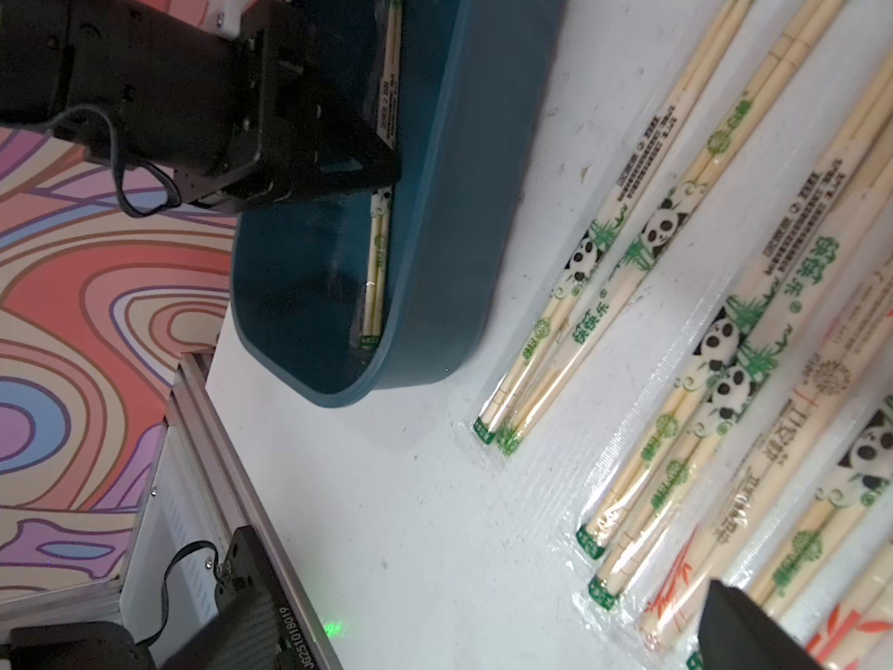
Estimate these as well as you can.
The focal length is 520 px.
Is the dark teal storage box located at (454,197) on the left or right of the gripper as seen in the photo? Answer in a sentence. To grasp the dark teal storage box, the jaws have to slide left.
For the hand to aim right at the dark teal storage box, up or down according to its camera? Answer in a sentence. To line up on the dark teal storage box, the camera view shows the gripper should go up.
